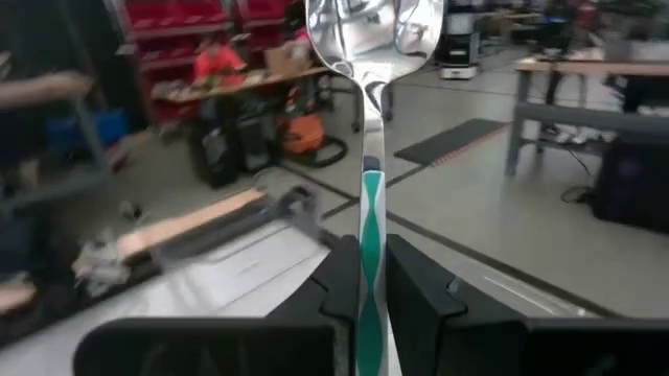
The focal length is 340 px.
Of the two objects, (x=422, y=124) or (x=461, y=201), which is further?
(x=422, y=124)

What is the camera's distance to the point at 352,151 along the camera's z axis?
127.25 inches

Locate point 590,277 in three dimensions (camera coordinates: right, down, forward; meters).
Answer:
(1.249, 0.433, 1.643)

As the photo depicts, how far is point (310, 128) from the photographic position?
125.30 inches

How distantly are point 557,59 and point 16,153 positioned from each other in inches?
146.45

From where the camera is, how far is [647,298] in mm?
1508

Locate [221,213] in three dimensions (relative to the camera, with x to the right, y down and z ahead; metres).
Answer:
(-0.230, 0.049, 0.676)

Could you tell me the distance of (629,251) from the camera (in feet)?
5.83

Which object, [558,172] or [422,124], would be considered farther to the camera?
[422,124]

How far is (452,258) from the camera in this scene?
73.21 inches

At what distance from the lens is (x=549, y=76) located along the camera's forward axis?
8.169ft

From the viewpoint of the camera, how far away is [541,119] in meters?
2.40

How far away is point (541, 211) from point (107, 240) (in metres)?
2.36

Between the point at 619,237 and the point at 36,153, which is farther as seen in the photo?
the point at 36,153

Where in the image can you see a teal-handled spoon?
[368, 104]

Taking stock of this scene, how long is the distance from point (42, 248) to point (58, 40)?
3.80 metres

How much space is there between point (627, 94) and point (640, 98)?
7.1 cm

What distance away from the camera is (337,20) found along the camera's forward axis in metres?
0.12
